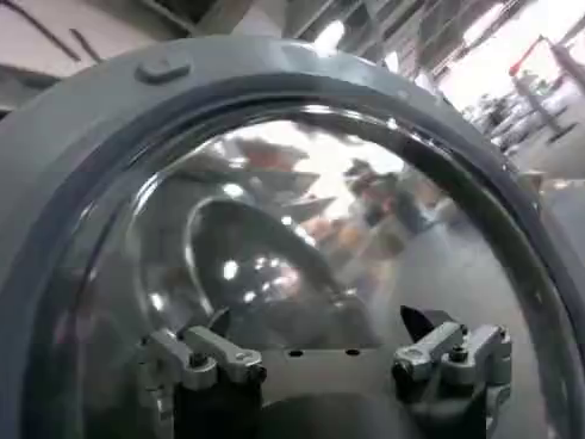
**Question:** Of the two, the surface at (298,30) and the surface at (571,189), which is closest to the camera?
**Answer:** the surface at (571,189)

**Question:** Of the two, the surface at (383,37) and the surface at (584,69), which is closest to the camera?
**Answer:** the surface at (584,69)

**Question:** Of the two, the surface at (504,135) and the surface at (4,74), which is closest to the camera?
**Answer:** the surface at (4,74)

